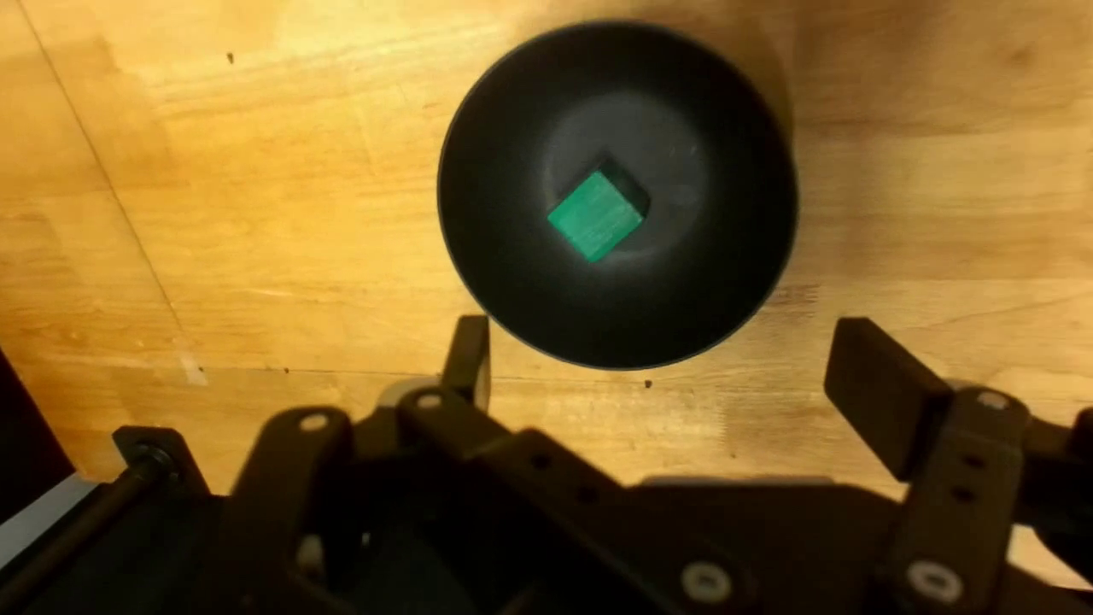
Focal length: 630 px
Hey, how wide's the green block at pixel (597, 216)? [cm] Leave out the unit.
4.9

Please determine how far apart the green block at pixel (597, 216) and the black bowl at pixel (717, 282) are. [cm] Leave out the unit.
7.4

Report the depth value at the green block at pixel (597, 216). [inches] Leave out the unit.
13.5

